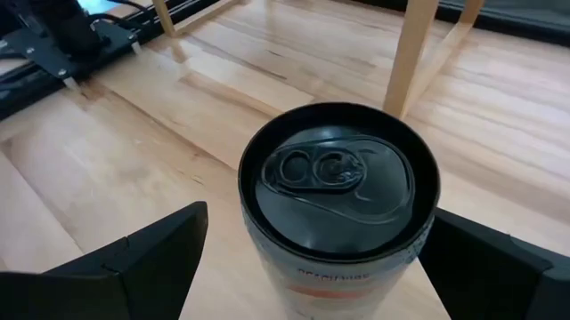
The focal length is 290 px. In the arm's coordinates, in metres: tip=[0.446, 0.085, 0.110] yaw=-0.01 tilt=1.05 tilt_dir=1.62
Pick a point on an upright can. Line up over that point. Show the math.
Upright can: at (338, 200)
Going straight down, the gripper lands at: (310, 210)
Error right in the picture: about 0.009 m
Error up in the picture: about -0.010 m (measured in the arm's xy plane; from this camera angle, the point appears above the landing spot)
Picture right, in the arm's axes = (cos(yaw), sin(yaw)) = (cos(-0.01), sin(-0.01)) = (1.000, -0.010)
Picture up, in the arm's axes = (-sin(yaw), cos(yaw)) = (0.010, 1.000)
Move = error right * picture right + error up * picture up = 0.009 * (1.000, -0.010) + (-0.010) * (0.010, 1.000) = (0.009, -0.010) m
Target = tip + move = (0.446, 0.085) + (0.009, -0.010) = (0.455, 0.075) m
Distance to move = sqrt(0.009^2 + (-0.010)^2) = 0.013 m
Lined up already (within 0.02 m)? 0.013 < 0.02, so yes
